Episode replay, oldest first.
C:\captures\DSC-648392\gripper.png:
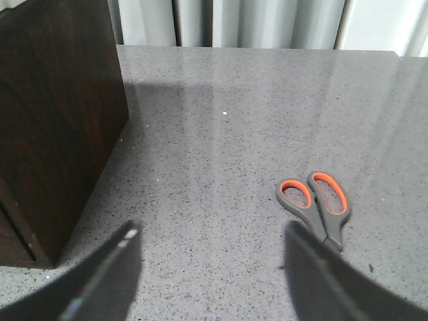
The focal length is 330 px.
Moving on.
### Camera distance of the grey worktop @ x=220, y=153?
436 mm.

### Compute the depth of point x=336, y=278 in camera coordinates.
79 mm.

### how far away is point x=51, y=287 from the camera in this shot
73 mm.

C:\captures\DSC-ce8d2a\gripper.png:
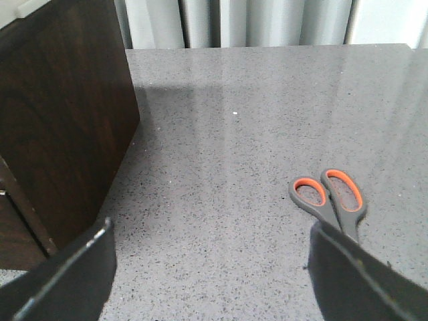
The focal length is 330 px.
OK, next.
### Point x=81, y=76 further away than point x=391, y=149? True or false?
False.

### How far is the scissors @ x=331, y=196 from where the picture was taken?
361 mm.

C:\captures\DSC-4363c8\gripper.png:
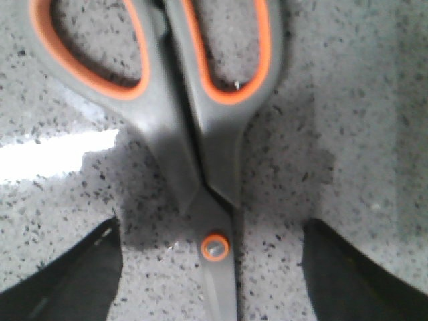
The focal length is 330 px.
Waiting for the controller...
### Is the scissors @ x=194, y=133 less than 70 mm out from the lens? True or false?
False.

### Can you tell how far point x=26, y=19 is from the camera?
102 mm.

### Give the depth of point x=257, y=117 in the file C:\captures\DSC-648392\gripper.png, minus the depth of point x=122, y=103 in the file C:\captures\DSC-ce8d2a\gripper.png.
80 mm.

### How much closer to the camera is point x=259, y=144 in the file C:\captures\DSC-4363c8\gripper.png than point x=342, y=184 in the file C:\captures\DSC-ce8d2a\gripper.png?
262 mm.

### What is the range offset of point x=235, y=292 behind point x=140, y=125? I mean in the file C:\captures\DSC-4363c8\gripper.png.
25 mm.

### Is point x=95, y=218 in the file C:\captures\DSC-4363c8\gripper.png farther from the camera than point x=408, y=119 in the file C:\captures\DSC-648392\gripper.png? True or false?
False.

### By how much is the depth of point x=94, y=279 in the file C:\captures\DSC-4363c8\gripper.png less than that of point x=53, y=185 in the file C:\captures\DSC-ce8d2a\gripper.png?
178 mm.

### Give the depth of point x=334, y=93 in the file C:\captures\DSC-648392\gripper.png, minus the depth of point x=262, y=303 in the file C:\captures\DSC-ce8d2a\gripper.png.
269 mm.

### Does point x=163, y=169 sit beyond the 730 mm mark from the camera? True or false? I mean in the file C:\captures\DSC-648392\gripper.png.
False.

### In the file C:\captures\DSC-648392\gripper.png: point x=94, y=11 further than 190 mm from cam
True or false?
True.

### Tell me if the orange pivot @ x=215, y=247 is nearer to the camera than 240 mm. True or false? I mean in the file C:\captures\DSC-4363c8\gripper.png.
True.

